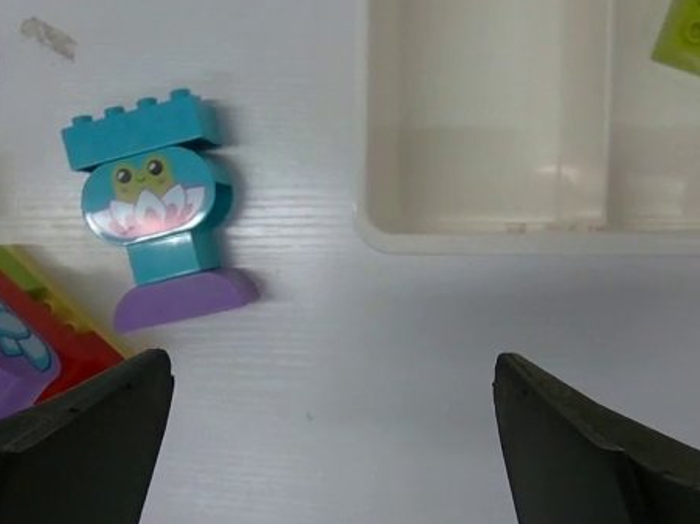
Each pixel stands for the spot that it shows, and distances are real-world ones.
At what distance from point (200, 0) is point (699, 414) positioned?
31.5cm

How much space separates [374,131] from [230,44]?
0.121 m

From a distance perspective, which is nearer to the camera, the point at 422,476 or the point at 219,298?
the point at 219,298

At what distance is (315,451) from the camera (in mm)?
307

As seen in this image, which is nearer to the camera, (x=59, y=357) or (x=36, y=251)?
(x=59, y=357)

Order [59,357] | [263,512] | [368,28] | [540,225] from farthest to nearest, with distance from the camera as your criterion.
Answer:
[263,512], [540,225], [59,357], [368,28]

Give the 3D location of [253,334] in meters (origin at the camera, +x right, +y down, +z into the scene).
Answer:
(-0.048, 0.037, 0.306)

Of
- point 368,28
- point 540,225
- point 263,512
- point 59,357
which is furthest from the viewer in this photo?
point 263,512

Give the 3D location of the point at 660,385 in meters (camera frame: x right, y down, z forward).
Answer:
(0.151, 0.060, 0.291)

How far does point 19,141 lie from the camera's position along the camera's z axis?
310mm

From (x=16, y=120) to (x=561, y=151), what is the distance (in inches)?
10.58

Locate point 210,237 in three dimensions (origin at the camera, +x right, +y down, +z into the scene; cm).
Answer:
(-6.7, -1.1, 29.5)

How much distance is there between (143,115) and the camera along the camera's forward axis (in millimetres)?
273

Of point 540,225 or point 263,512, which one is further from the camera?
point 263,512

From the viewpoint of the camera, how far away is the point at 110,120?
0.275 metres

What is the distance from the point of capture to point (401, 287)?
0.299m

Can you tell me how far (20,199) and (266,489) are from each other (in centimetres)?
19.5

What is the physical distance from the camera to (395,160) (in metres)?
0.280

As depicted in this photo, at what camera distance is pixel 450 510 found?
0.996ft

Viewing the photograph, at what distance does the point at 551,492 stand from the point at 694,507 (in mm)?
46

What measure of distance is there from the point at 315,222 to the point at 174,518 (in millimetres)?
174

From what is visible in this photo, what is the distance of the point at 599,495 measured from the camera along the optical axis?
84 mm

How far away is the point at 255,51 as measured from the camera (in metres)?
0.298
